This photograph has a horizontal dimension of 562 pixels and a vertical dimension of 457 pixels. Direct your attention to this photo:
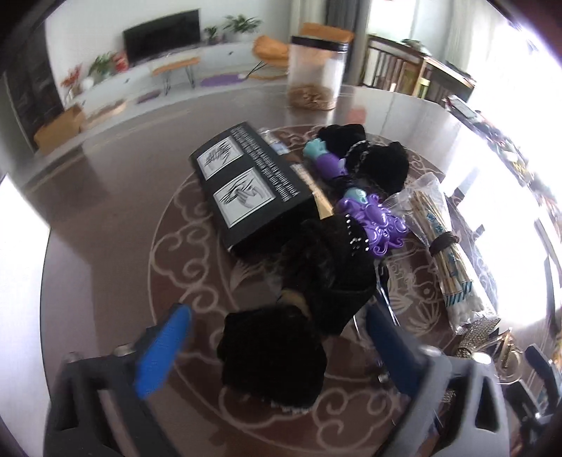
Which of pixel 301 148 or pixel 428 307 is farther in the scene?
pixel 301 148

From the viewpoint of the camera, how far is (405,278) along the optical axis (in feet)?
0.497

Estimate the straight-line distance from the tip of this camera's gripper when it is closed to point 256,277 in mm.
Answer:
25

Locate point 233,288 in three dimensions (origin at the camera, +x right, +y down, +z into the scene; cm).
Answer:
(-2.9, 3.0, 14.4)

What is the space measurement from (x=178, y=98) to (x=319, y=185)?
211.0 cm

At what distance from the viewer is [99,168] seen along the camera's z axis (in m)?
0.216

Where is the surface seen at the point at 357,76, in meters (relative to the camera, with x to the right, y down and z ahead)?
(0.929, -1.893, 1.777)

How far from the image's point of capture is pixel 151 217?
0.566 feet

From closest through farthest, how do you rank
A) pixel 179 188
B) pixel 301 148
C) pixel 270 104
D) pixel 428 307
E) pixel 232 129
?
pixel 428 307, pixel 232 129, pixel 179 188, pixel 301 148, pixel 270 104

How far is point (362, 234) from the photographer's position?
12.8 centimetres

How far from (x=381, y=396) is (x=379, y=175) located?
7.57 inches

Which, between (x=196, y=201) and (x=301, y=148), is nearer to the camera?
(x=196, y=201)

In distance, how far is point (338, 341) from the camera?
0.126 meters

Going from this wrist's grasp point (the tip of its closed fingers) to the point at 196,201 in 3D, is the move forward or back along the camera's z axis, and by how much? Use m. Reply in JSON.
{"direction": "forward", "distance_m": 0.052}

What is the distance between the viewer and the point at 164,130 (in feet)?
0.841

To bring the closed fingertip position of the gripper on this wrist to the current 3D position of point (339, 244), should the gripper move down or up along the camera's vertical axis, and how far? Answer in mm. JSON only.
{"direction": "up", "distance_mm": 34}

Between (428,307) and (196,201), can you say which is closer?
(428,307)

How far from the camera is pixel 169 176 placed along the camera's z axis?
200 mm

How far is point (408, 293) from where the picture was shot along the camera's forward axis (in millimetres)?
145

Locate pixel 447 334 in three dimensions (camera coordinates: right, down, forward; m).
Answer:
(0.142, 0.075, 0.125)

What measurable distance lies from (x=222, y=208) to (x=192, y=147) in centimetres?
14.6

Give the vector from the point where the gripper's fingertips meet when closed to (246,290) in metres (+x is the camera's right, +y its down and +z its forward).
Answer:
(-0.020, -0.003, 0.012)

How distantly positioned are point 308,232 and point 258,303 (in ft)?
0.189

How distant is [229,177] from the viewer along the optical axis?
0.144 meters

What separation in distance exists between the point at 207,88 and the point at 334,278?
7.657ft

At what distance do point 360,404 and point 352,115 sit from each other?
37.9 cm

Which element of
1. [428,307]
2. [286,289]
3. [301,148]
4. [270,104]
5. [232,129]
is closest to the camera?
[286,289]
